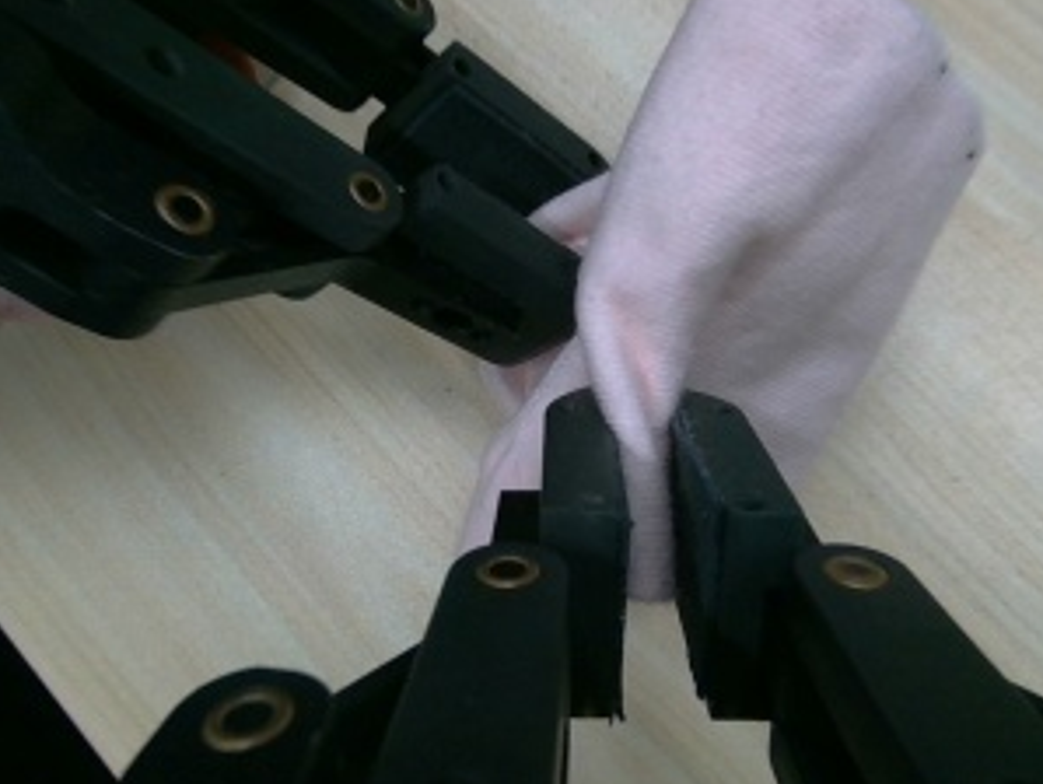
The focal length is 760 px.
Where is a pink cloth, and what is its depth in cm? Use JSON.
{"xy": [754, 229], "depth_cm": 7.6}
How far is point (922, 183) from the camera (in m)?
0.084
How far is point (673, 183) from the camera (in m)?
0.075
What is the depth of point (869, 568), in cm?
6.5
